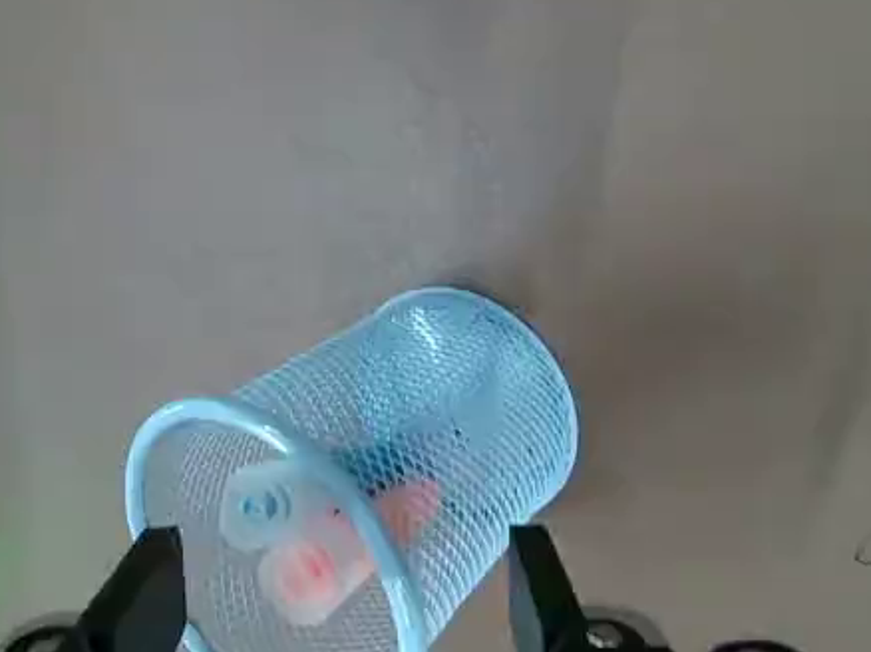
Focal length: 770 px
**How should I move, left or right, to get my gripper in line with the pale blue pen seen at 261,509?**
Left

